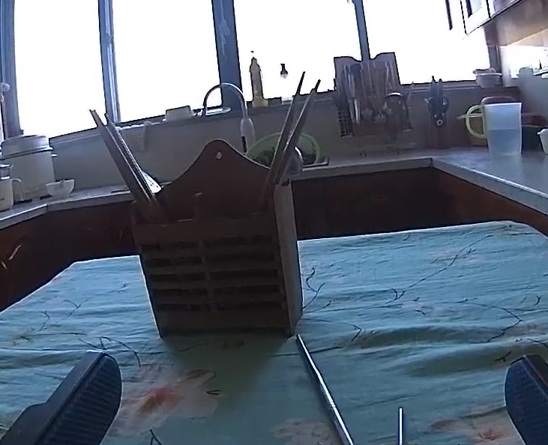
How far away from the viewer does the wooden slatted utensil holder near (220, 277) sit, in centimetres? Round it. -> about 43cm
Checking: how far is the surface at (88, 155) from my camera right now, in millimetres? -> about 2163mm
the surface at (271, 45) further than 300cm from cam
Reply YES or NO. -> NO
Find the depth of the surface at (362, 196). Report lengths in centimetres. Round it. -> about 149cm
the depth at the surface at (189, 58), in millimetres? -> about 2206mm
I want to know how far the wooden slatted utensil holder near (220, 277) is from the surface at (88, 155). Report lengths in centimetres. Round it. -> about 198cm
